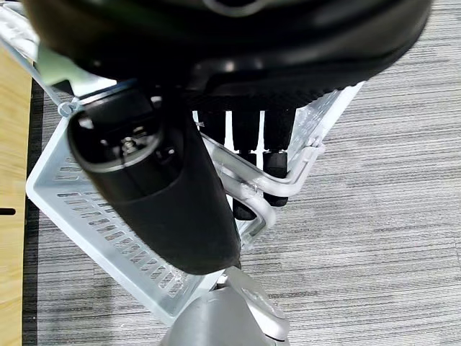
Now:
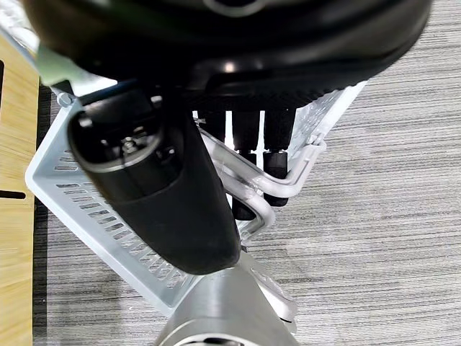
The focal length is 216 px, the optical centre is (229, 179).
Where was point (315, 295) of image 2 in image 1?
[309, 310]
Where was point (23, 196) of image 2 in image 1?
[13, 212]
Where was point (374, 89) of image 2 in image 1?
[364, 103]
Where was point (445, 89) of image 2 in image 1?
[434, 103]
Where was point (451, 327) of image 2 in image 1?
[445, 340]
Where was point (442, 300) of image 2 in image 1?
[435, 313]
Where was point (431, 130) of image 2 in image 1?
[421, 143]
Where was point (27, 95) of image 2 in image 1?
[18, 109]
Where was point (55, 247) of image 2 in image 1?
[45, 263]
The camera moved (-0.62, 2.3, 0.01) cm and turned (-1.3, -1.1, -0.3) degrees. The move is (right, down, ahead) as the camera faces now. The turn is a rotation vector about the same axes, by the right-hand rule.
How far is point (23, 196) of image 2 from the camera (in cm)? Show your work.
Same point in image 1: (13, 212)
Lens distortion: small
Corrected for the turn = (13, 212) rotated by (1.3, 1.1, 0.3) degrees = (22, 205)
Shift in y = 205 - 196 = 9 px, too small to triangulate
Depth ≈ 51.4 cm
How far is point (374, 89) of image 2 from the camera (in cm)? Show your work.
Same point in image 1: (364, 103)
Lens distortion: small
Corrected for the turn = (364, 103) rotated by (1.3, 1.1, 0.3) degrees = (371, 97)
Shift in y = 97 - 89 = 8 px, too small to triangulate
Depth ≈ 61.5 cm
